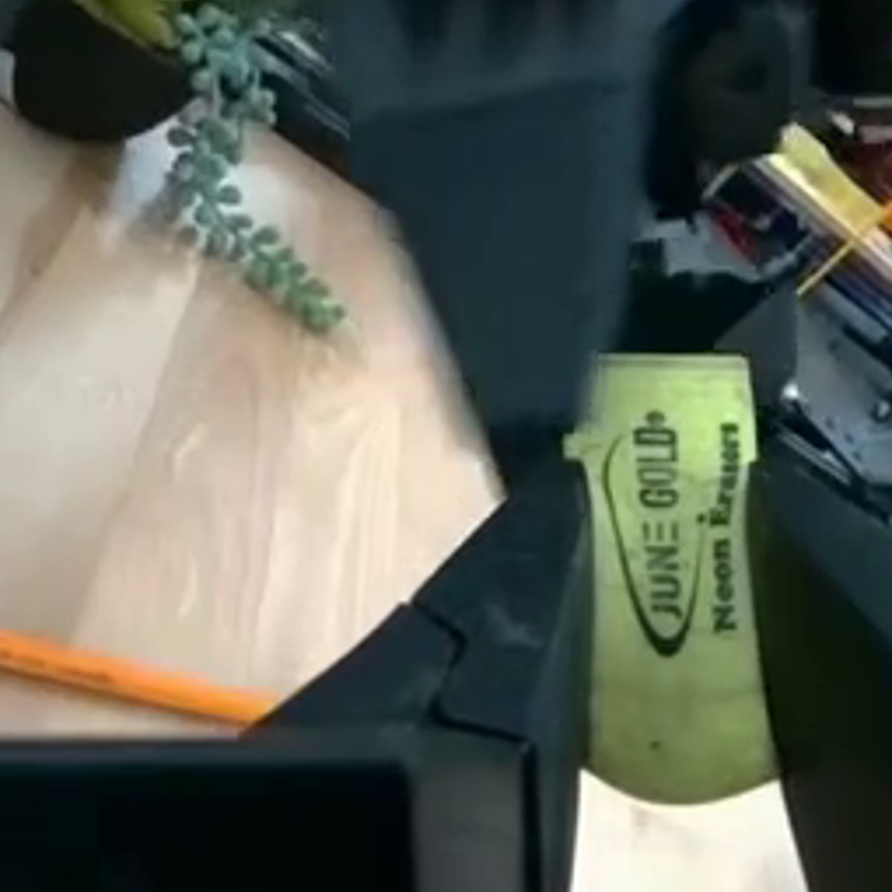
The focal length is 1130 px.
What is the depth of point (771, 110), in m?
0.190
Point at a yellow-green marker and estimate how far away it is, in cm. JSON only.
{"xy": [659, 519], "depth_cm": 10.0}
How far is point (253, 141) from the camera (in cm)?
52.8
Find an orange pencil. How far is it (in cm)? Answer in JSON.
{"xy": [26, 659], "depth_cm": 25.1}
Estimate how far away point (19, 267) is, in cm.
35.1
